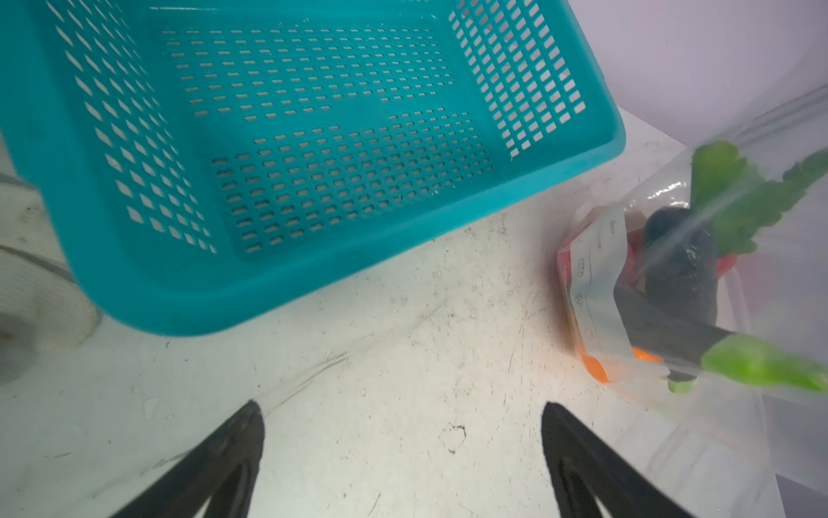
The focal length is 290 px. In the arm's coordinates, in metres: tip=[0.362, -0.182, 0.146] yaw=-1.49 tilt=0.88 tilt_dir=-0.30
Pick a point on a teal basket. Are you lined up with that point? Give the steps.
Teal basket: pixel (246, 146)
Going straight down, the gripper lands at: (329, 391)
Offset right in the picture: about -0.075 m
Offset up in the picture: about 0.161 m
Picture right, in the arm's axes = (cos(yaw), sin(yaw)) = (cos(-1.49), sin(-1.49)) = (0.081, -0.997)
Picture up, in the arm's axes = (-sin(yaw), cos(yaw)) = (0.997, 0.081)
Move = offset right * picture right + offset up * picture up = -0.075 * (0.081, -0.997) + 0.161 * (0.997, 0.081) = (0.154, 0.088) m
Goal = tip + move = (0.362, -0.182) + (0.154, 0.088) = (0.516, -0.094) m
Distance to move = sqrt(0.154^2 + 0.088^2) = 0.177 m
Lined up (within 0.02 m)? 0.177 >= 0.02, so no
